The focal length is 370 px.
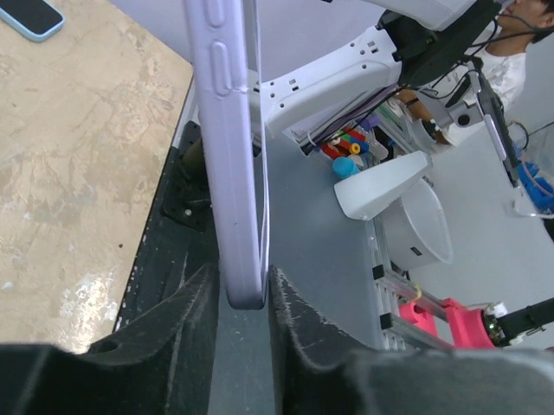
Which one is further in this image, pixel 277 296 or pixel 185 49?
pixel 185 49

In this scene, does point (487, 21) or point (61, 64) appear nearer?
point (487, 21)

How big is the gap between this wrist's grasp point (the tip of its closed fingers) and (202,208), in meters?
0.409

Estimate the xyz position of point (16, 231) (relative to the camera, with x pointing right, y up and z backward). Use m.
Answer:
(-0.263, -0.024, -0.361)

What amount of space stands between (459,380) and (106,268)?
434mm

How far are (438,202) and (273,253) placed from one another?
36.56 inches

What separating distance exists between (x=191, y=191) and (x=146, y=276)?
0.152m

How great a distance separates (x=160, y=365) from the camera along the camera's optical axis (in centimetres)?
6.4

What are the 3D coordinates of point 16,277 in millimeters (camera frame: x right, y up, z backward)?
(-250, -67, -342)

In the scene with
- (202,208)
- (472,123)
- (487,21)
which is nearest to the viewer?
(487,21)

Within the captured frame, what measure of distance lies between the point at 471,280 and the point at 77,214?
2.522 metres

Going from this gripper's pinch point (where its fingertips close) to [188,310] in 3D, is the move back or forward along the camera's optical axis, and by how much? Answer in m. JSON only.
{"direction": "back", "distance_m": 0.054}

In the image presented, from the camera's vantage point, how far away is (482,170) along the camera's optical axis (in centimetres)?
275.5

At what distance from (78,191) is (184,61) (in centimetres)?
38.6

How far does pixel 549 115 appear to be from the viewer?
268.4 centimetres

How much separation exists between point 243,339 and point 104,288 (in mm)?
193

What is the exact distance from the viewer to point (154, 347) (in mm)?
69

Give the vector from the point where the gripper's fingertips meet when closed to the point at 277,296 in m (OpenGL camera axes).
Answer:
(0.014, 0.000, 0.040)

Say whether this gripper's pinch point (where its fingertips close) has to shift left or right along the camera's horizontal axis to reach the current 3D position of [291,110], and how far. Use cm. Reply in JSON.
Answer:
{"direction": "right", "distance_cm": 3.1}

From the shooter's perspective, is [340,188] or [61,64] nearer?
[61,64]

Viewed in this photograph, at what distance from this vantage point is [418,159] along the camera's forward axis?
78.4 cm

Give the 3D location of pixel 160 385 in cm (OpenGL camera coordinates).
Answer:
(-2.0, -3.1, -6.3)

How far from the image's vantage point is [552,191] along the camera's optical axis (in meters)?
2.483

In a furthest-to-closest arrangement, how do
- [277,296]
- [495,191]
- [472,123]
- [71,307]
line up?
[495,191] → [472,123] → [71,307] → [277,296]

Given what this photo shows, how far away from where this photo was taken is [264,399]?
47.1 centimetres

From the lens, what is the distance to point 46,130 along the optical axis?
0.435 m

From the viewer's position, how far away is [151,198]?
0.500m
